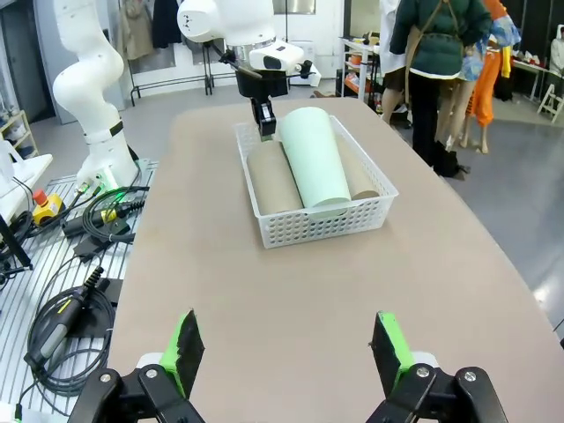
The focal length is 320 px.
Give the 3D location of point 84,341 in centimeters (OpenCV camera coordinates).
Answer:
(-37.1, 22.1, 49.1)

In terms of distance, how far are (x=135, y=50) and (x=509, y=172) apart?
13.252 feet

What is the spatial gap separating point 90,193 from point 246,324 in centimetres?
65.8

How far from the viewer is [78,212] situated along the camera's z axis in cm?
73.0

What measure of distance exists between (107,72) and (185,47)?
3.314 m

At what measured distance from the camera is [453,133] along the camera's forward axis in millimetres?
2035

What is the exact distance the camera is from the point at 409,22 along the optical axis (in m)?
1.470

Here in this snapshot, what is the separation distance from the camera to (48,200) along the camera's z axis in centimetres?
72.3

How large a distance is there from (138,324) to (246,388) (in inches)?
6.47

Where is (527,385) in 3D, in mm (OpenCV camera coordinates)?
(301, 200, 274)

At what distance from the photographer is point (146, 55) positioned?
3335 mm

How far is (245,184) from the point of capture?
603mm

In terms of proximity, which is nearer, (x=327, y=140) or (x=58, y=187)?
(x=327, y=140)

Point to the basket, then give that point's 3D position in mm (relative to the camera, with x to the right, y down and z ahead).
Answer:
[322,225], at (55, 3, 454)

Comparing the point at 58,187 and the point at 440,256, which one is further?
the point at 58,187

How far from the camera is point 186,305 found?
15.60 inches

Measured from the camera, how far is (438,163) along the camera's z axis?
84.70 inches

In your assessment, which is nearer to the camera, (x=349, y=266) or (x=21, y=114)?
(x=349, y=266)
